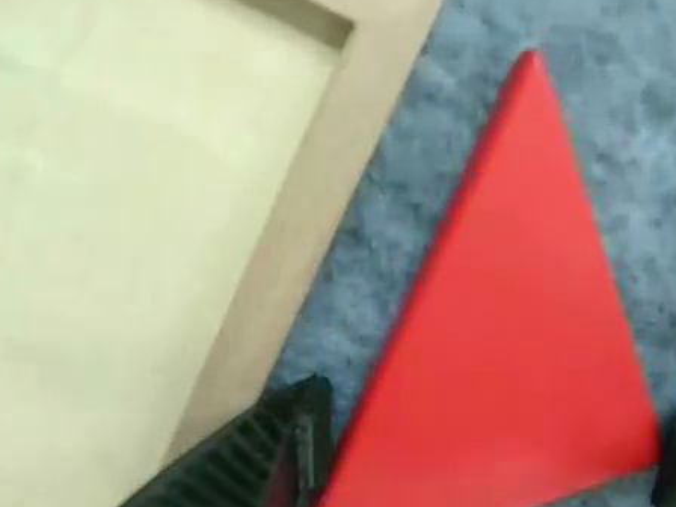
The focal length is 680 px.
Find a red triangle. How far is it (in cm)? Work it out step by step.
Location: (506, 403)
Endpoints: (400, 319), (658, 437)
Apparent size = √((658 - 400)² + (437 - 319)²) = 284 px
Real size ≈ 4.7 cm
Depth = focal length × real size / apparent size = 680 × 4.7 / 284 = 11.3 cm
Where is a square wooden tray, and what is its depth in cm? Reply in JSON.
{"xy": [130, 109], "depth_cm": 10.3}
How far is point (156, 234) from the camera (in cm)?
10.8
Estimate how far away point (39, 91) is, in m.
0.10
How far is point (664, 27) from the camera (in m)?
0.10
